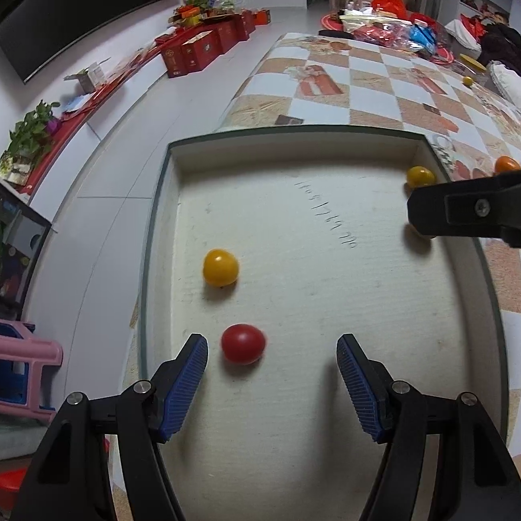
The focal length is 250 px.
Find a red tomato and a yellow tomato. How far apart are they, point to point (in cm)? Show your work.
Red tomato: pixel (243, 342), depth ≈ 12.1 cm
Yellow tomato: pixel (219, 265), depth ≈ 13.5 cm
Gap across the image ≈ 4.2 cm
Depth gap = 13.5 - 12.1 = 1.4 cm
Distance = sqrt(gap across the image^2 + depth gap^2) = sqrt(4.2^2 + 1.4^2) = 4.4 cm
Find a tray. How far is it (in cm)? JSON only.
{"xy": [270, 442], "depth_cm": 11.8}
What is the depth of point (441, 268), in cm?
14.7
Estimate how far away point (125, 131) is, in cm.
112.9
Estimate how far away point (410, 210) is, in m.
0.084
